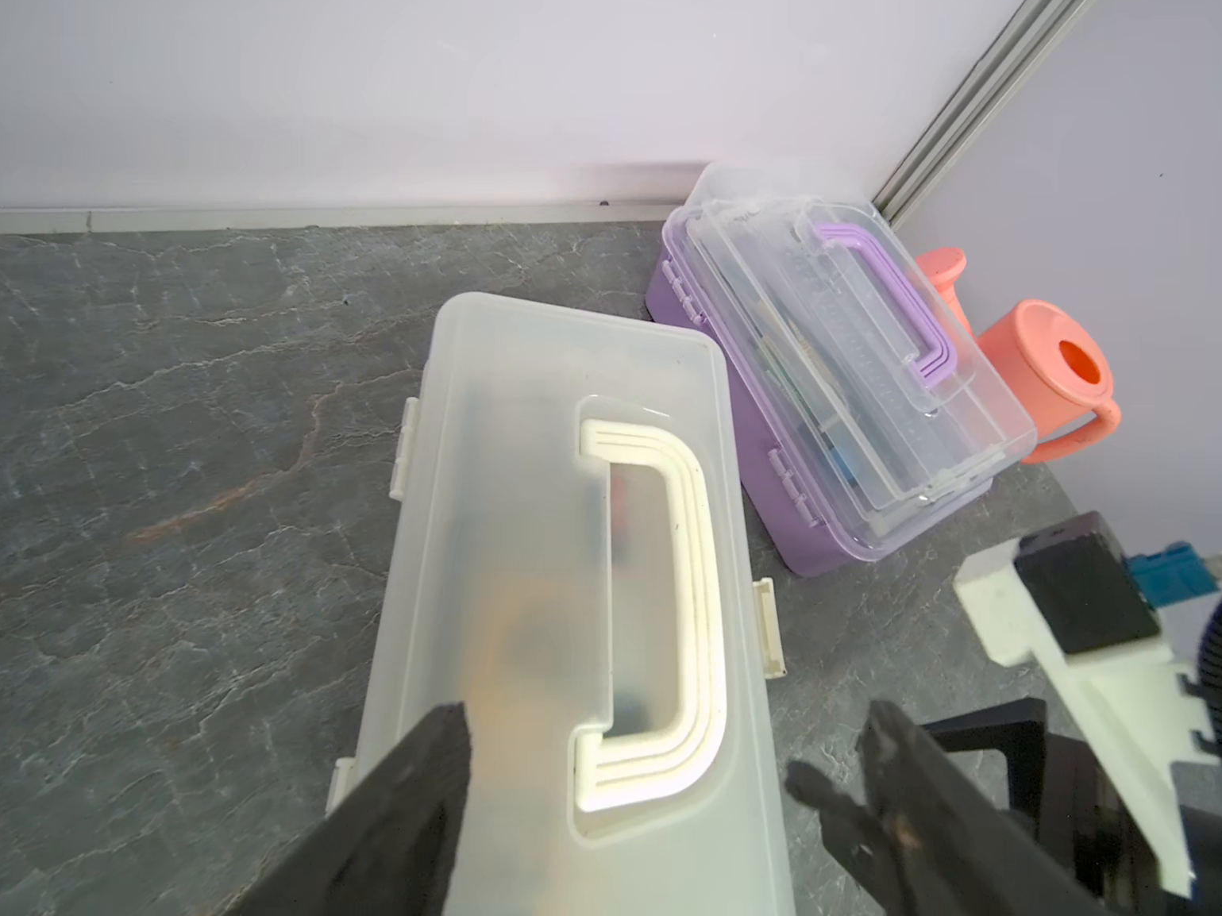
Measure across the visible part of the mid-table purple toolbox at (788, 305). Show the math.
Actual size ≈ 27.1 cm
Endpoints: (703, 175), (931, 525)
Size in the image = sqrt((931 - 703)^2 + (525 - 175)^2) = 418 px
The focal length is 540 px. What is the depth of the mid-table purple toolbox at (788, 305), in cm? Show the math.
Depth = focal length * actual size / size in the image = 540 * 27.1 / 418 = 35.0 cm
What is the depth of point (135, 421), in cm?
29.0
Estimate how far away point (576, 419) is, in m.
0.237
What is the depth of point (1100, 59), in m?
0.507
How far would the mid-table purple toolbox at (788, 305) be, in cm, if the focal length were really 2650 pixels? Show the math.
Depth = focal length * actual size / size in the image = 2650 * 27.1 / 418 = 171.8 cm
